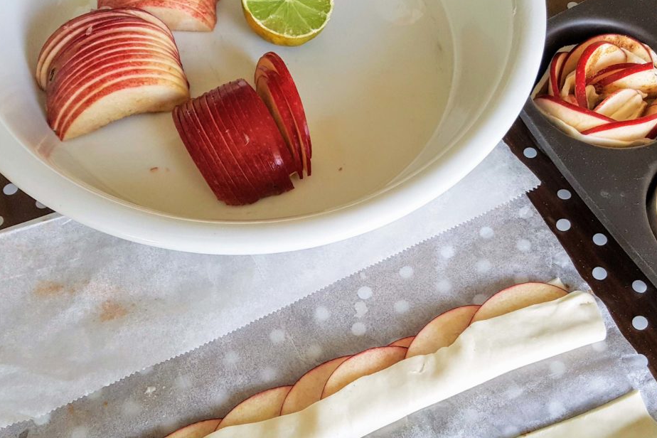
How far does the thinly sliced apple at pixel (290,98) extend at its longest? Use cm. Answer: about 5.9 centimeters
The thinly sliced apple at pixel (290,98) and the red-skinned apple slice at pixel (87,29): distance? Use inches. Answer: about 4.0 inches
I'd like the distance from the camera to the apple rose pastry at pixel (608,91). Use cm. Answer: about 44.6 centimeters
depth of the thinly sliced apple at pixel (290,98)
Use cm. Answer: about 38.4 centimeters
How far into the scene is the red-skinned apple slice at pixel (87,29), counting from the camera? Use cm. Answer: about 39.2 centimeters
